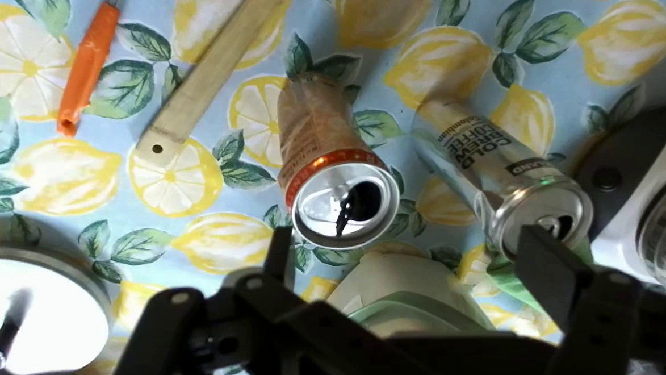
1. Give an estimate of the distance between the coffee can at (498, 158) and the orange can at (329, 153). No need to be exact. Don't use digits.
Eleven centimetres
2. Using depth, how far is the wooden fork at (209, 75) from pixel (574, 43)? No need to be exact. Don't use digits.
Twenty-nine centimetres
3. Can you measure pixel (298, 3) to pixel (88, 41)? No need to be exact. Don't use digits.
Fourteen centimetres
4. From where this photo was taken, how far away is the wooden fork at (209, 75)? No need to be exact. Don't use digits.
Thirty centimetres
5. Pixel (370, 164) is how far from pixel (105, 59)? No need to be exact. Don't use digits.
Twenty-one centimetres
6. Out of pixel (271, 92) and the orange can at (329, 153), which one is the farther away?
Pixel (271, 92)
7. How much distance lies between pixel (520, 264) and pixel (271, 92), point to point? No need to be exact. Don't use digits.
Twenty-three centimetres
